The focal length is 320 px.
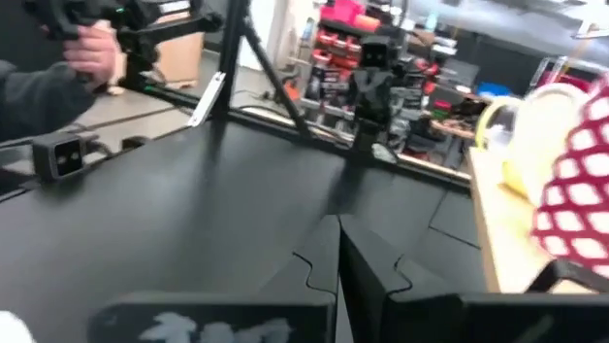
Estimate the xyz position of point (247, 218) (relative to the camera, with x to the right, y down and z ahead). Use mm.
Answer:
(-75, 62, 416)

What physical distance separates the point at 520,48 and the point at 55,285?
4821 millimetres

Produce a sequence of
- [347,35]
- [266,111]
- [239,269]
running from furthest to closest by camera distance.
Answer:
[347,35], [266,111], [239,269]

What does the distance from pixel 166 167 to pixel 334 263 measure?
0.474m

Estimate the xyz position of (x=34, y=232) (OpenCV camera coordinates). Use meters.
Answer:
(-0.261, 0.059, 0.299)

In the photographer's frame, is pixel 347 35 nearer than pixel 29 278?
No

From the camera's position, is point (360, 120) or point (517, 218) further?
point (360, 120)

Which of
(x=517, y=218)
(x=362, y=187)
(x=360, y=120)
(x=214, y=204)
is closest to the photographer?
(x=517, y=218)

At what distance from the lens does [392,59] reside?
1.857 feet

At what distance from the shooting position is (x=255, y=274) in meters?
0.324

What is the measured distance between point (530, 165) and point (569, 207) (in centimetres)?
4.8

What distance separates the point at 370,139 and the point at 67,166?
1.892 feet

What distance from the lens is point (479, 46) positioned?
3.882m

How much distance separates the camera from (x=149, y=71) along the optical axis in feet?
2.722

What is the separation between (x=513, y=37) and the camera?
385.2cm

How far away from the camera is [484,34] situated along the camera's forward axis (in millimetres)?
3900

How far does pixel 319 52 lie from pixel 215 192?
2420mm

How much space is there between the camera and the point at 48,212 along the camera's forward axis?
330mm

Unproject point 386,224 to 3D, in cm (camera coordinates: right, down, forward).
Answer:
(13.1, 8.5, 49.6)

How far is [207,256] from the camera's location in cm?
33.1

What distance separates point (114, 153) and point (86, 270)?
257mm

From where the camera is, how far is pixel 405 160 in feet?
2.660

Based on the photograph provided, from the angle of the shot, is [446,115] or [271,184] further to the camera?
[446,115]
